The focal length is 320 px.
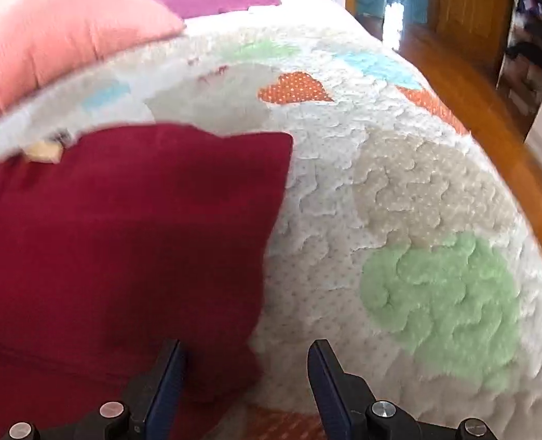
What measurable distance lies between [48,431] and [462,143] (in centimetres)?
29.8

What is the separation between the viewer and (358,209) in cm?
17.3

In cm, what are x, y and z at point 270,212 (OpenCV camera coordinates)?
(0.0, -0.4, 15.9)

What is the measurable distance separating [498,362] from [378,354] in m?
0.066

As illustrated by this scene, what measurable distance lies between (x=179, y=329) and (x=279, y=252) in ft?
0.205

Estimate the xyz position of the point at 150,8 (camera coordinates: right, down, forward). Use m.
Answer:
(-0.171, -0.336, 0.392)

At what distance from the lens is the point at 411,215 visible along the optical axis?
170 mm

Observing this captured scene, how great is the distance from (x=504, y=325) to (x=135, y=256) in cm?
18.8

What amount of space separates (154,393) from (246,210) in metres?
0.100

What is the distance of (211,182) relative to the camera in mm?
173

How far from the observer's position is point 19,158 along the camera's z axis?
0.779 feet

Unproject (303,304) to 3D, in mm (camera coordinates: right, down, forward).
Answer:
(15, 37, 139)

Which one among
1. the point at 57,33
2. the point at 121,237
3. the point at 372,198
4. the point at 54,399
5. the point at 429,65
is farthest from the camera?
the point at 429,65

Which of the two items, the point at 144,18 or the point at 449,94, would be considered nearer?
the point at 144,18

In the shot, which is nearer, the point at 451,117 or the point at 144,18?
the point at 451,117

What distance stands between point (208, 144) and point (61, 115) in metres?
0.230

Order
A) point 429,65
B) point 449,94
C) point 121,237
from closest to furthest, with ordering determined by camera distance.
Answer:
point 121,237 < point 449,94 < point 429,65

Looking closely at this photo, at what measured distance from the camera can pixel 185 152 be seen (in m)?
0.188

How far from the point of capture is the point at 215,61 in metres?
0.322

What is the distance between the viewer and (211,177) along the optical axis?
0.174 m

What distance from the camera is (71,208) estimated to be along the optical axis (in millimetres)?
164

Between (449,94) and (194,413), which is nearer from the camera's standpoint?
(194,413)

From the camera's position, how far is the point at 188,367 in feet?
0.367
